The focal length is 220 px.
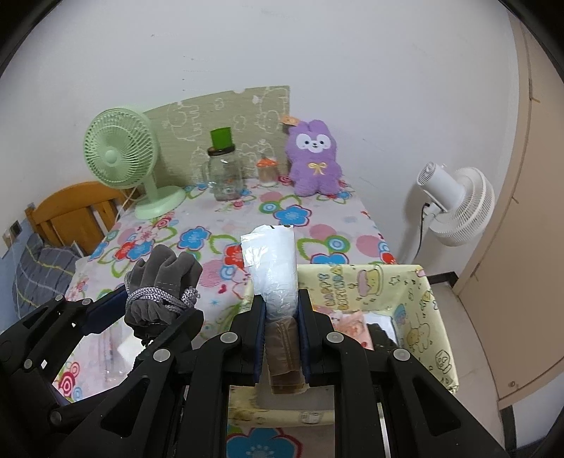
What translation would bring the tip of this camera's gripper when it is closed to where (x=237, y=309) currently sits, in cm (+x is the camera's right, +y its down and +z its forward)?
(-6.4, 6.2, 17.1)

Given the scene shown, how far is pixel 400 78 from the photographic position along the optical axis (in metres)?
0.443

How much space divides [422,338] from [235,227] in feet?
1.293

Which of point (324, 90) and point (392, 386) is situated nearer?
point (392, 386)

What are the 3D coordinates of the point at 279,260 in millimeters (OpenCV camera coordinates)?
(0, 10, 112)

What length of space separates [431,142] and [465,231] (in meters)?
0.339

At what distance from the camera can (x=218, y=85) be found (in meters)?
0.472

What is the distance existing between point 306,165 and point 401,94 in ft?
1.343

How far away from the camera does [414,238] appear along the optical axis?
843 millimetres

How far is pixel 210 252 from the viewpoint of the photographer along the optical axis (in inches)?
15.66

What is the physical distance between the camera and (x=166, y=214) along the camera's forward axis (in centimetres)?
52.7

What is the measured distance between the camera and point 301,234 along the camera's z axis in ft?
1.387

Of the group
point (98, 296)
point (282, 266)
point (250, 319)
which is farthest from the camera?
point (98, 296)

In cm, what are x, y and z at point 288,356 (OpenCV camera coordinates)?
(0.4, 5.4, 9.1)

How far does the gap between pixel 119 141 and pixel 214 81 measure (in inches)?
12.06

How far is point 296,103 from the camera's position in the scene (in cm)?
51.8

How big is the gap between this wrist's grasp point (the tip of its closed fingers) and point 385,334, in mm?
162

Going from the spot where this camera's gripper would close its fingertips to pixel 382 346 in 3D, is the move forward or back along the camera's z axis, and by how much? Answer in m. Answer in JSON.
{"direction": "forward", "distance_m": 0.067}

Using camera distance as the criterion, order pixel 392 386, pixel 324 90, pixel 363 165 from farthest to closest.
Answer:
pixel 363 165 → pixel 324 90 → pixel 392 386

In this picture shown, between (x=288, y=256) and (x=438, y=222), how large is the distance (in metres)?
0.684

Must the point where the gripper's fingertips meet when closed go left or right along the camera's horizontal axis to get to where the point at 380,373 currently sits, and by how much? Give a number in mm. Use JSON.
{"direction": "right", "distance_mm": 35}

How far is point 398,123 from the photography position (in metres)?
0.539

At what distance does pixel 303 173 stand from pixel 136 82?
59.4 cm

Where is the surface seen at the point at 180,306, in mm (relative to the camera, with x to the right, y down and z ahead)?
(-55, 36, 107)

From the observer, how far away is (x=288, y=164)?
63.7cm

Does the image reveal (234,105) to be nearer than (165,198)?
Yes

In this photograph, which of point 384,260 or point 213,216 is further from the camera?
point 213,216
